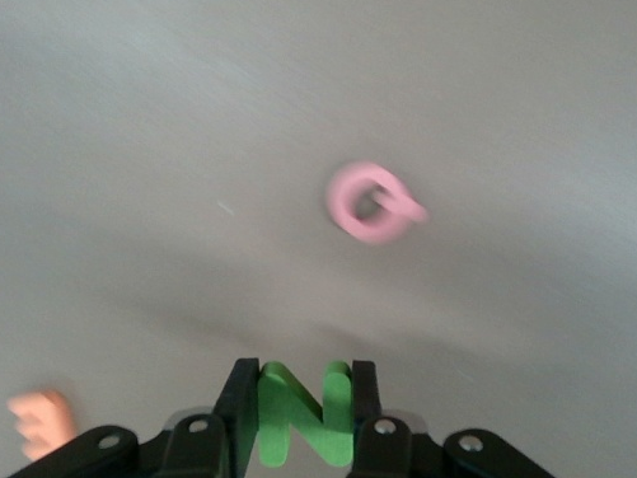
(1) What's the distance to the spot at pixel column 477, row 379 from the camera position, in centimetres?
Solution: 23.3
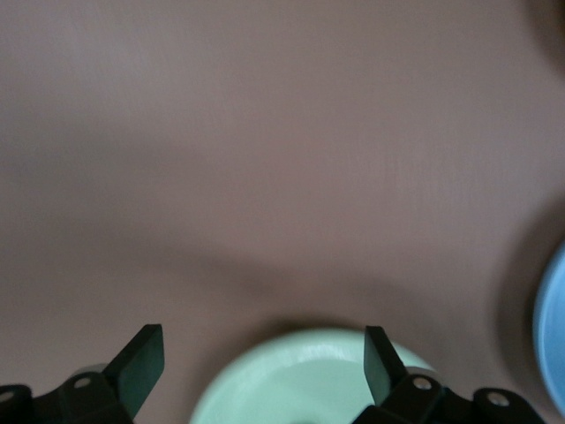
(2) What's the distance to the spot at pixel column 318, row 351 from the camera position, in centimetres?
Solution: 24.3
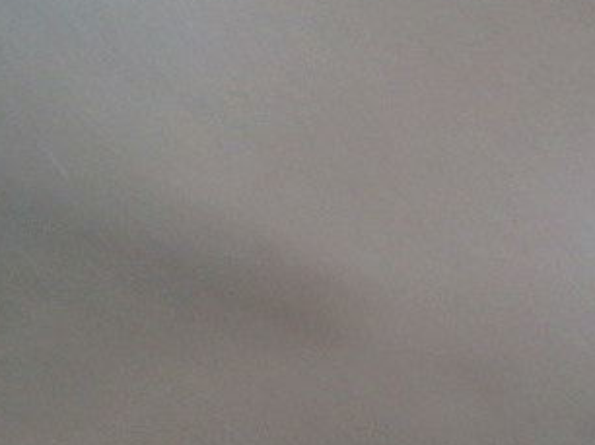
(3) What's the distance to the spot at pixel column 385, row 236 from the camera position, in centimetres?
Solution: 25.7
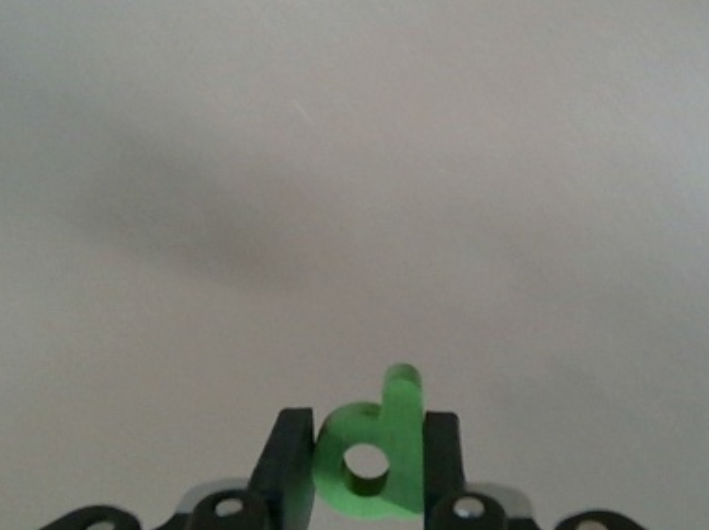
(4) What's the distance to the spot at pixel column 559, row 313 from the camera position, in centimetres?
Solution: 26.0
